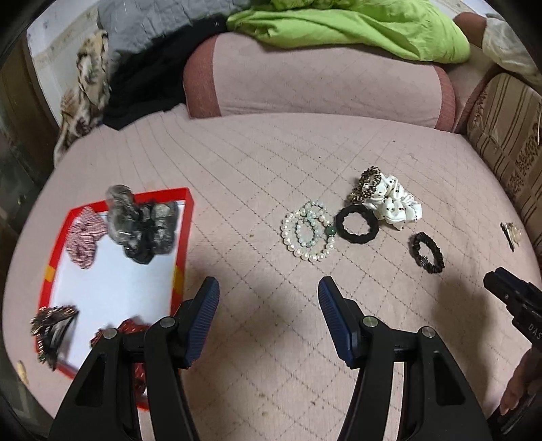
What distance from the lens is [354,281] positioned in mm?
212

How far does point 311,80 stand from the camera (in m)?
0.390

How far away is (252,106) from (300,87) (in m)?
0.126

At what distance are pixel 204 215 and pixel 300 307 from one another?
16.8 cm

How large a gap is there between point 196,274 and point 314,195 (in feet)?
0.600

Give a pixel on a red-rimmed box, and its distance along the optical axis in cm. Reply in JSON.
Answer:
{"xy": [184, 217], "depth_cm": 23.5}

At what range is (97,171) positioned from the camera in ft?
1.143

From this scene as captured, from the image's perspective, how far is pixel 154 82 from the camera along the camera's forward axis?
1.336 ft

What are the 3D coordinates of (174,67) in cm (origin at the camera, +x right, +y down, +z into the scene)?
(-25.0, -42.2, 38.7)

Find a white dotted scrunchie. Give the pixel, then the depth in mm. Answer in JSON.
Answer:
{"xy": [393, 198], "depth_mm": 250}

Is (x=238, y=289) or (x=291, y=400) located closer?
(x=291, y=400)

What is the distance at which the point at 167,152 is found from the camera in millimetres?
363

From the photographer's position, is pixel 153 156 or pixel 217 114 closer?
pixel 153 156

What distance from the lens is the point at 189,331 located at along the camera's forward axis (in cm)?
6.9

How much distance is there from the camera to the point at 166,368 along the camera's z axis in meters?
0.049

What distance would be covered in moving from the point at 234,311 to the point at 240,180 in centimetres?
18.7

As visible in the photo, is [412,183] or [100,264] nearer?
[100,264]

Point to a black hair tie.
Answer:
[357, 225]

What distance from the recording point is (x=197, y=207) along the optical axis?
0.904 ft

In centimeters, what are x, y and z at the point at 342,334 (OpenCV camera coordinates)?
(2.9, 4.3, 7.2)

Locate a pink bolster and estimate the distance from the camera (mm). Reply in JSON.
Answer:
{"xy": [314, 78], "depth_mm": 386}
